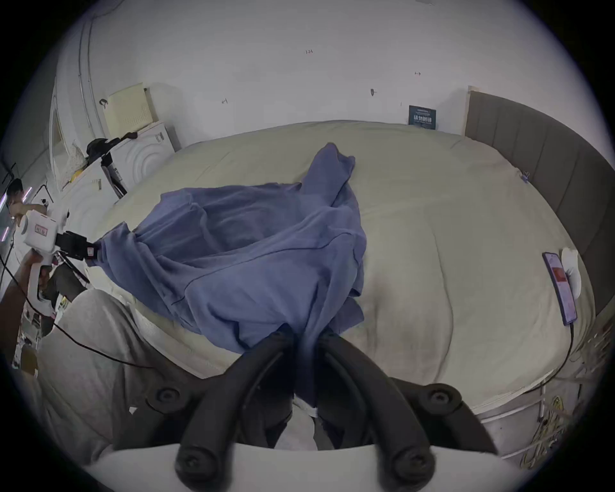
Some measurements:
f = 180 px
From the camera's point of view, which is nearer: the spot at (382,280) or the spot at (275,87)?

the spot at (382,280)

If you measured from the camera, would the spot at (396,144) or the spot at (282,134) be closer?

the spot at (396,144)

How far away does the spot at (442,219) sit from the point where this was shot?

roughly 24.6 cm

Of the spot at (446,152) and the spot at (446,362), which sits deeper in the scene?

the spot at (446,152)

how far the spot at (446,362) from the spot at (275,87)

roughly 135.3 cm

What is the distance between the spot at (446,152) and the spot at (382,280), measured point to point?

roughly 54.1 cm

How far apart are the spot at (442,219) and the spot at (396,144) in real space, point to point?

roughly 38.7 cm

